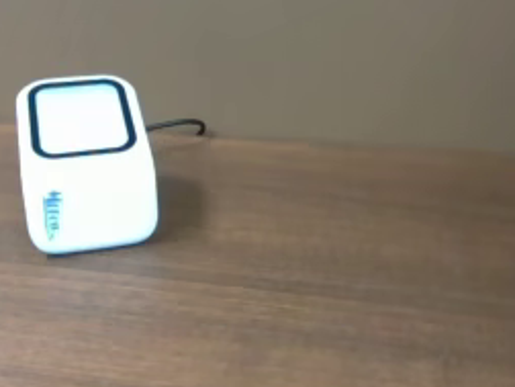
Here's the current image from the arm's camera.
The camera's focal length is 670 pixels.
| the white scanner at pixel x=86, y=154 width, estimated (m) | 0.088 |
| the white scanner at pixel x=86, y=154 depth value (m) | 0.458 |
